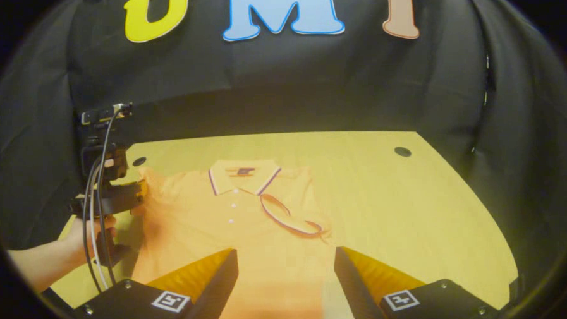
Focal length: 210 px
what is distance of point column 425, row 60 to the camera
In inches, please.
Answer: I'd estimate 18.5 inches.
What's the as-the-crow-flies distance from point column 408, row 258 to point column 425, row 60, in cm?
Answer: Somewhere around 65.6 centimeters.
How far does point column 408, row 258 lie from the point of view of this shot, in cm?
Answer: 26.1 centimeters.
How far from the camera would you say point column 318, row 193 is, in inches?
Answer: About 16.4 inches from the camera.
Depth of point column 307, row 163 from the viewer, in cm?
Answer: I'd say 50.7 centimeters.
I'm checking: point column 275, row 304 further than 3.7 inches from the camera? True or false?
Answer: True.
